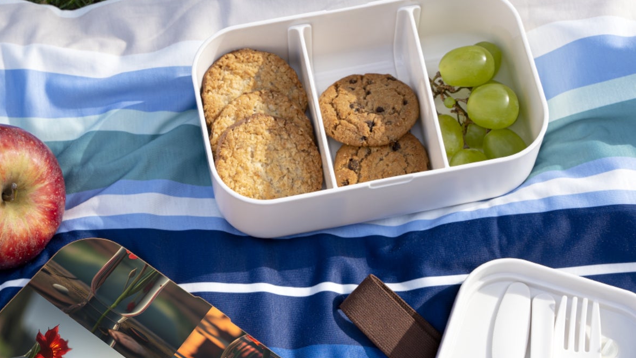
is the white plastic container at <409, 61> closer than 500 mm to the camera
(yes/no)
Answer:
no
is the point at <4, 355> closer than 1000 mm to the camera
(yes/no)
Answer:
yes
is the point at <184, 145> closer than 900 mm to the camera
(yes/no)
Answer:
yes
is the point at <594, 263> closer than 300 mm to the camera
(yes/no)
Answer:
no
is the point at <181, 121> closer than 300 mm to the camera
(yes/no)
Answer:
no
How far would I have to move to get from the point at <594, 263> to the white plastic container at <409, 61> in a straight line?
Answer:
roughly 149 mm
